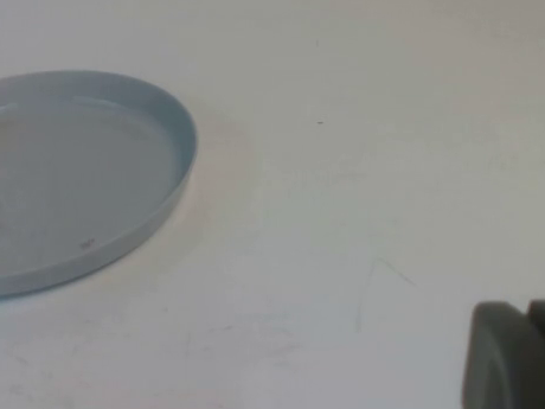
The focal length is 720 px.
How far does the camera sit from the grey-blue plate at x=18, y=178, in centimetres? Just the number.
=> 39.4
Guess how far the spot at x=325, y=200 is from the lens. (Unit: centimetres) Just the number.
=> 37.9
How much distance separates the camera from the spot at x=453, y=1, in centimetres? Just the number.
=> 56.9
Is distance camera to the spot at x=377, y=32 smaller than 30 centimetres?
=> No.
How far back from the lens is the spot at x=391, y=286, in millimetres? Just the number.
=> 327
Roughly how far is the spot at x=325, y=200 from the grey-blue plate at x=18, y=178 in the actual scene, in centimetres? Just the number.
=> 16.9
